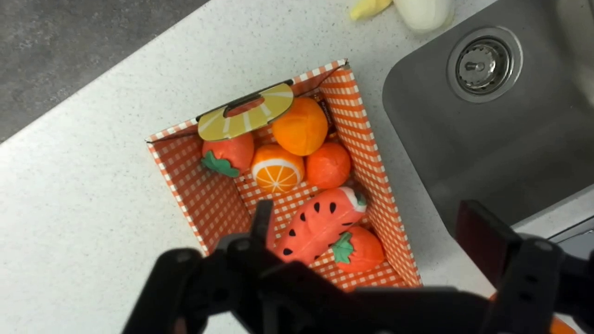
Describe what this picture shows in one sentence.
A checkered box holding several toy fruits sits on a pale speckled countertop beside a metal sink, with dark gripper parts in the foreground.
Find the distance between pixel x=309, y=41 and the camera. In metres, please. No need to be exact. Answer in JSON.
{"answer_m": 0.36}
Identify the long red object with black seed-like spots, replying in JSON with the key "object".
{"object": "toy watermelon slice"}
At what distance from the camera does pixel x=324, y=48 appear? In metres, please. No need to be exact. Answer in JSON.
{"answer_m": 0.36}
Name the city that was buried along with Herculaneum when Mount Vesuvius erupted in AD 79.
The city was Pompeii.
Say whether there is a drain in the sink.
Yes, there is a round metal drain in the sink.
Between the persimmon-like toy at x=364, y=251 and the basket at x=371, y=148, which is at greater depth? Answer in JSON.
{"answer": "persimmon-like toy"}
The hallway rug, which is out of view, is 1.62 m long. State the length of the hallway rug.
The hallway rug is 1.62 m long.
